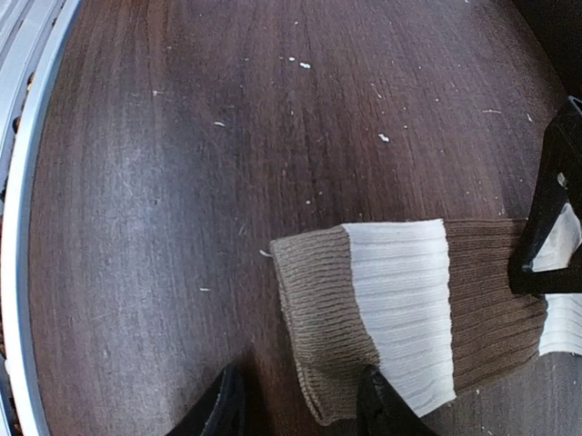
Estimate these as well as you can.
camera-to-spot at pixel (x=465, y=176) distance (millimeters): 136
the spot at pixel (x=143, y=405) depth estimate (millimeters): 86
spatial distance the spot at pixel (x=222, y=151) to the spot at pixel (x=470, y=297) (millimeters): 121
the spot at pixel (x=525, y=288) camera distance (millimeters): 111
